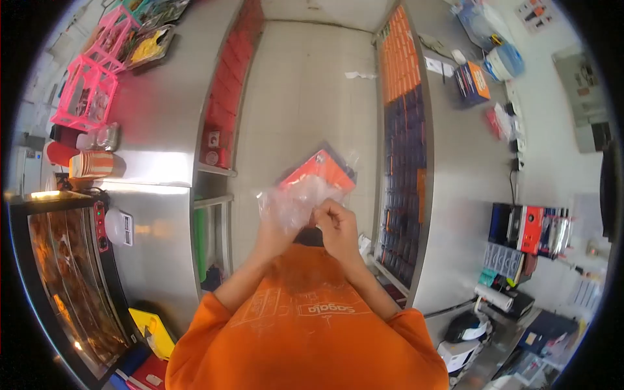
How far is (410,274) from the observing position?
878 mm

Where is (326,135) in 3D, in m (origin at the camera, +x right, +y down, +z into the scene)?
(0.090, -0.433, 1.473)

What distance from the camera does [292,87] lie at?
145.2cm

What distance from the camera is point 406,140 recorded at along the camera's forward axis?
1.020 meters

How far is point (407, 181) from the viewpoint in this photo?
1010 millimetres

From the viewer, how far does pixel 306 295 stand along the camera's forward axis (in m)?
0.306

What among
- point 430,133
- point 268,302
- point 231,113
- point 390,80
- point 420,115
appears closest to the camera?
point 268,302

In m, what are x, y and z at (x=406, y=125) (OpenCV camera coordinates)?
(0.531, -0.389, 1.012)

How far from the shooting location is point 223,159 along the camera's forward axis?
1.104 metres

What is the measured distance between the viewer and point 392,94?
1.203 meters

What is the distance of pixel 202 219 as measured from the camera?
930 millimetres

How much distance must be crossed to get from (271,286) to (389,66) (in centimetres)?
157.6

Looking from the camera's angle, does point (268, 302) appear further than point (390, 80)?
No

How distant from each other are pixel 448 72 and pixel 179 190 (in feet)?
4.123

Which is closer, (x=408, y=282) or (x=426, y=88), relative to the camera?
(x=426, y=88)

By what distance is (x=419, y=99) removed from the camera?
868 millimetres

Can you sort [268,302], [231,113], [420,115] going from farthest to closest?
[231,113] → [420,115] → [268,302]

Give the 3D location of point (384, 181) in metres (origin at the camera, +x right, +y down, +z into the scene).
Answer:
(0.476, -0.075, 1.305)

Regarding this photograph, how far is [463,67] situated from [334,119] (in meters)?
1.057

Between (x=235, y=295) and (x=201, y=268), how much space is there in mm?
794

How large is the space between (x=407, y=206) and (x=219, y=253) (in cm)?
121.5

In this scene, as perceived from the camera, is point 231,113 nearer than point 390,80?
Yes

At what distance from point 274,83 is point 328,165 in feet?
4.677
